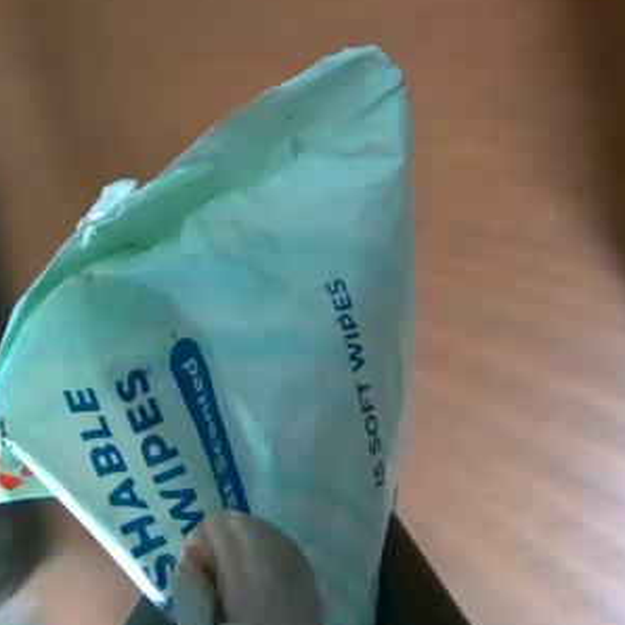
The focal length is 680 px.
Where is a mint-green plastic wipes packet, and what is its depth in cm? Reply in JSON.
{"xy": [194, 399], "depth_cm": 7.0}
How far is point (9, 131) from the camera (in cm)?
39.3
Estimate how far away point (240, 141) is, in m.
0.07
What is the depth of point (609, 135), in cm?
11.9
